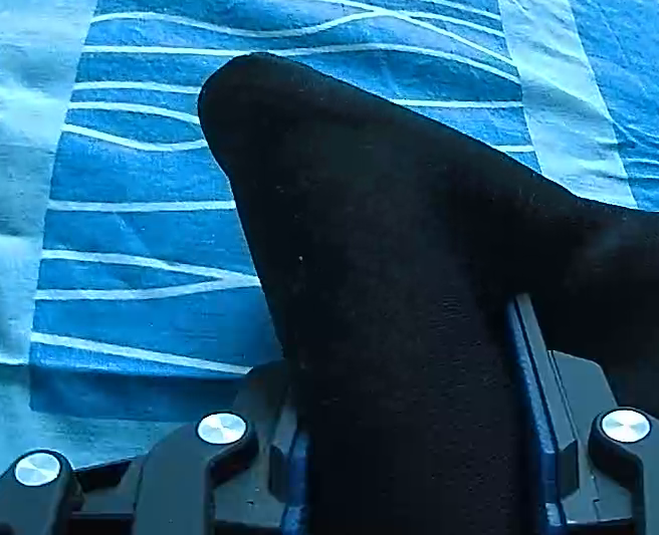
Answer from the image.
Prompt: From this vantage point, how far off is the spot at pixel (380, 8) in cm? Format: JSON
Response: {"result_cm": 19.7}

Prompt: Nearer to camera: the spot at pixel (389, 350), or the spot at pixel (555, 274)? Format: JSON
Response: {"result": "spot at pixel (389, 350)"}

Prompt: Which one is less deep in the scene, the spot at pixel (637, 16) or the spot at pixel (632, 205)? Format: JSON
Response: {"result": "spot at pixel (632, 205)"}

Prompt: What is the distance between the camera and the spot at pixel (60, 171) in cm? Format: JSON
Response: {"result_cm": 14.8}

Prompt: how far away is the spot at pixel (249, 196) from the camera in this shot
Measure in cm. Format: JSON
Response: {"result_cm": 11.6}

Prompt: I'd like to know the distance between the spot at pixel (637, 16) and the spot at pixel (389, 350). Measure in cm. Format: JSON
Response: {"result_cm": 23.5}

